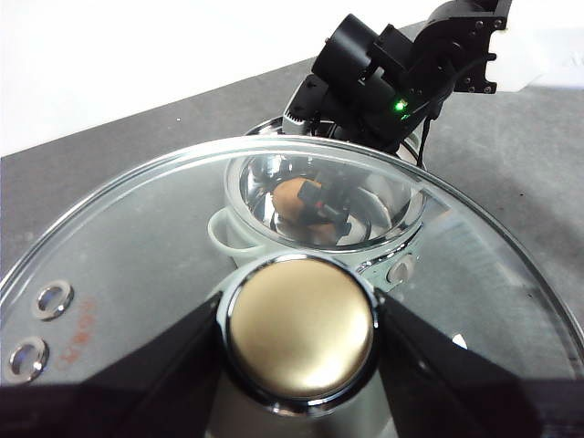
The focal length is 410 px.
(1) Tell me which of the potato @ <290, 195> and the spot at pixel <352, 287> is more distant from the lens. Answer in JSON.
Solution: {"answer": "potato @ <290, 195>"}
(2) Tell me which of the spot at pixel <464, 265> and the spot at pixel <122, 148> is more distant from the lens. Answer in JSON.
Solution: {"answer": "spot at pixel <122, 148>"}
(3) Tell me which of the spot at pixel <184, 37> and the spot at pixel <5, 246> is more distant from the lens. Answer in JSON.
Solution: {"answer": "spot at pixel <184, 37>"}
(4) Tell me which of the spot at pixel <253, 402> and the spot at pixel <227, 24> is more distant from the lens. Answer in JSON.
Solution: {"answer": "spot at pixel <227, 24>"}
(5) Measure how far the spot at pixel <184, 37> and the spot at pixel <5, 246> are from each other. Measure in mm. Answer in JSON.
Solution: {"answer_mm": 444}
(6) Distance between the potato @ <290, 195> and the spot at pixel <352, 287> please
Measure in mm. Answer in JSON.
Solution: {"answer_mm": 115}
